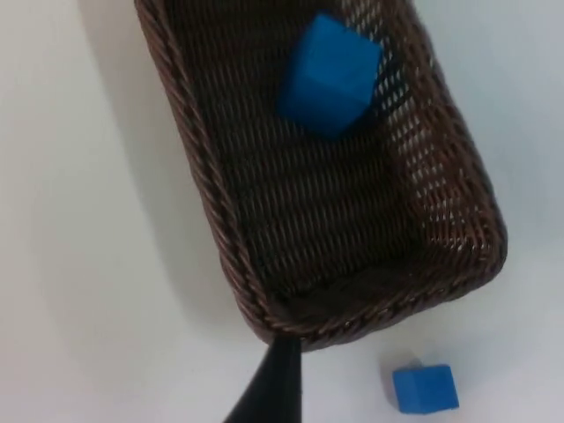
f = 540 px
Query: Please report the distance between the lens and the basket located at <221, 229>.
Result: Roughly 29.5 centimetres.
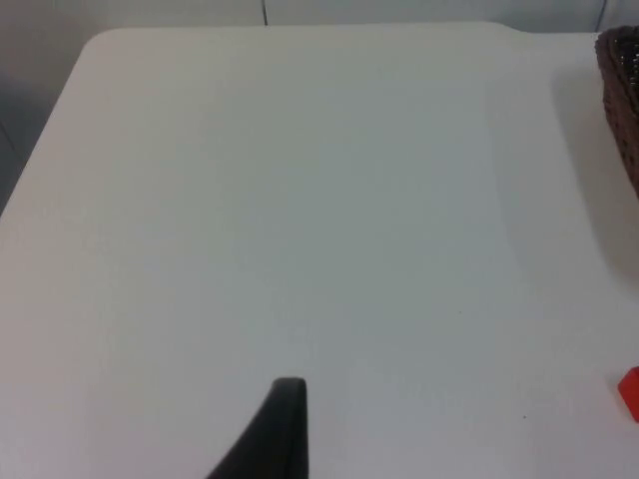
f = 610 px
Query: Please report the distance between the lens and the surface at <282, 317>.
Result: Roughly 47.4 centimetres.
